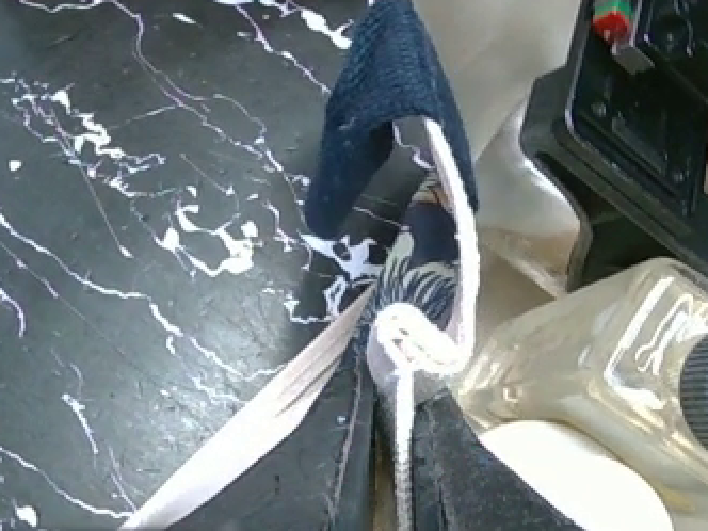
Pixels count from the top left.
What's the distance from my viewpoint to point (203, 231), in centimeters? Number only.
37.1
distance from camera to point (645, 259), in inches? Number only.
9.4
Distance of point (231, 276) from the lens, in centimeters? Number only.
36.7
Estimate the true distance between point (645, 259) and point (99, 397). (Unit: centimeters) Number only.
22.4
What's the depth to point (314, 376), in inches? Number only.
14.0
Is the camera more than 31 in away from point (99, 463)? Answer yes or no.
no
